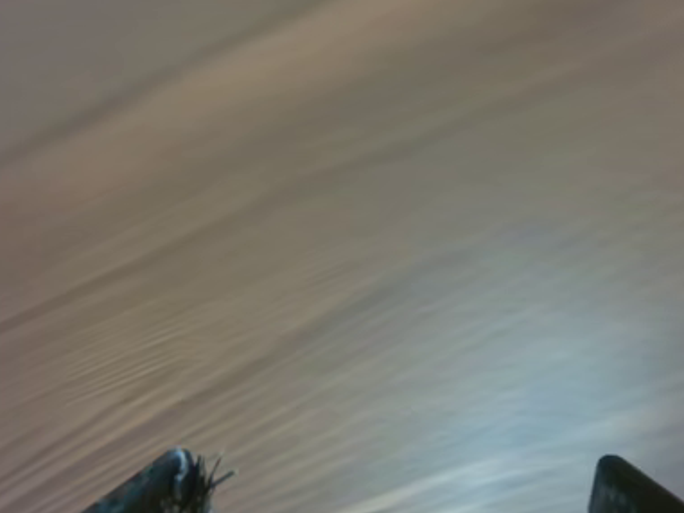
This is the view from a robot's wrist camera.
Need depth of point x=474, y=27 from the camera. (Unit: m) Depth: 0.417 meters.
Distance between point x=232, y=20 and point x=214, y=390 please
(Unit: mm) About 293 millimeters apart.
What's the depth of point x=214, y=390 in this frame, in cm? Maybe 38.0 centimeters.
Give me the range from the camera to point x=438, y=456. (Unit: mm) The depth is 312 millimeters.
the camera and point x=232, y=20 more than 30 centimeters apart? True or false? True
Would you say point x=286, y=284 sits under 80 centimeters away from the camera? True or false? True
